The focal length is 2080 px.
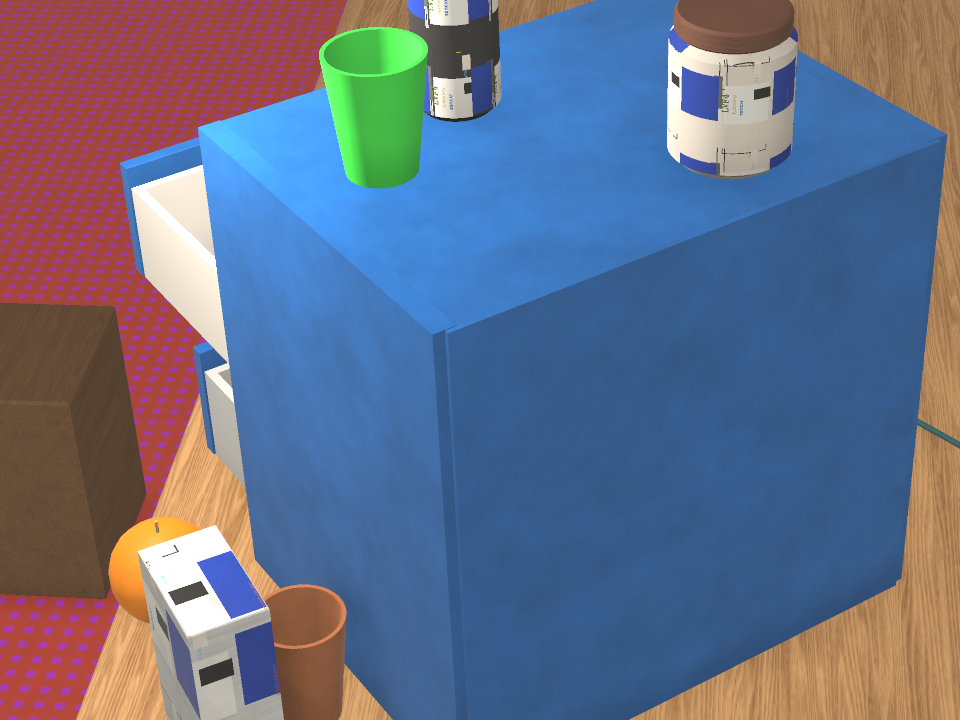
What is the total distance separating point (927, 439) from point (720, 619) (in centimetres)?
34.2

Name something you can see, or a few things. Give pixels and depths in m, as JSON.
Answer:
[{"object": "cup", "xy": [377, 102], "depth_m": 1.296}, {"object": "box", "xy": [209, 631], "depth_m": 1.343}]

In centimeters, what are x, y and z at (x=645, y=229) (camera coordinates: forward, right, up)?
(128.8, 10.3, 8.1)

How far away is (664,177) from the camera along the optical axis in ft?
4.39

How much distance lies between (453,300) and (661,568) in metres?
0.29

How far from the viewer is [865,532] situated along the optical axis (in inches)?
60.24

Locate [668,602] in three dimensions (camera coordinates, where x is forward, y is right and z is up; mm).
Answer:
(1440, 131, -168)

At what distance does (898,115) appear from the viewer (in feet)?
4.57

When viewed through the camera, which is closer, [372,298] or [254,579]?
[372,298]

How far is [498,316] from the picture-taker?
1219 millimetres

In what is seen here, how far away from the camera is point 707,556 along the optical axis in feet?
4.72

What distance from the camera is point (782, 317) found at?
1.36 metres

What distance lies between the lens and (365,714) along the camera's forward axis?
1495 millimetres

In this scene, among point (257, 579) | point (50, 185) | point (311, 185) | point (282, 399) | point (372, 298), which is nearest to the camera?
point (372, 298)

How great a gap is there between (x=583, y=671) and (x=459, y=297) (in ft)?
1.07

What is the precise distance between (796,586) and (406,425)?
383mm

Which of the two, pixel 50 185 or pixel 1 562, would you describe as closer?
pixel 1 562

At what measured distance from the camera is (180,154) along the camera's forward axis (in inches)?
66.35
